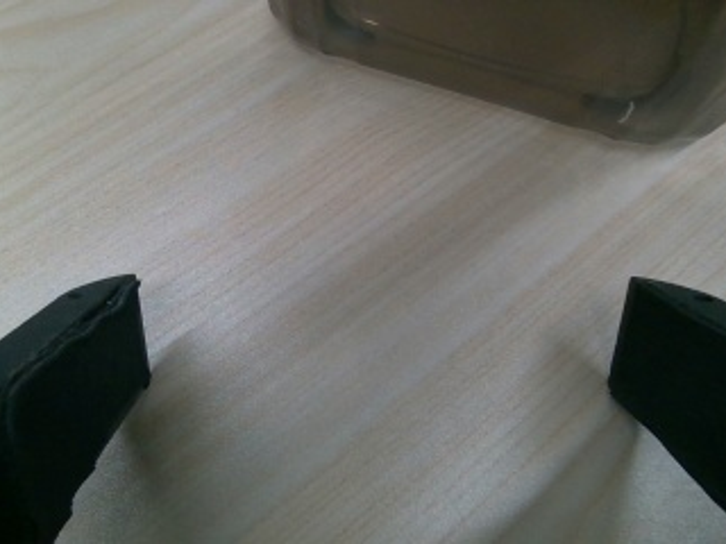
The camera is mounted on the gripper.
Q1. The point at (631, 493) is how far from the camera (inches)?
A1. 3.6 in

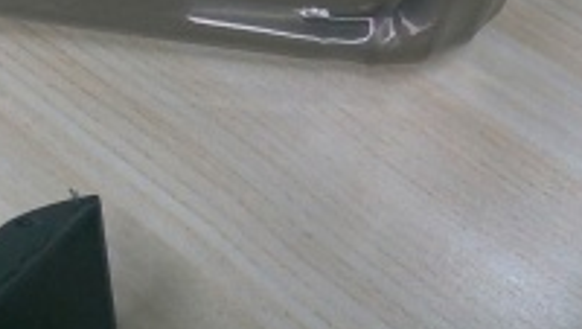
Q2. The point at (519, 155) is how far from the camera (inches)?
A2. 4.7 in

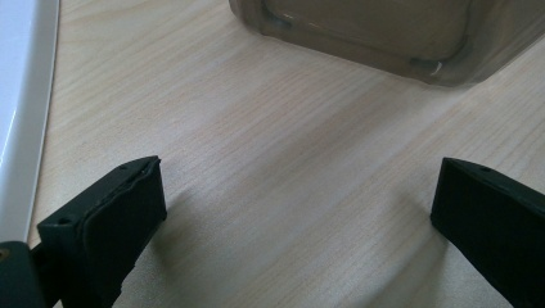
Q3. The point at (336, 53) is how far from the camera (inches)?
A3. 5.1 in

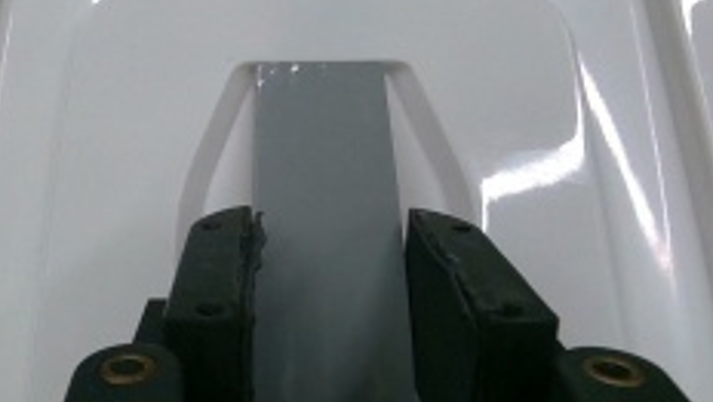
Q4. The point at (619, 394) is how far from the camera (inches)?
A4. 2.7 in

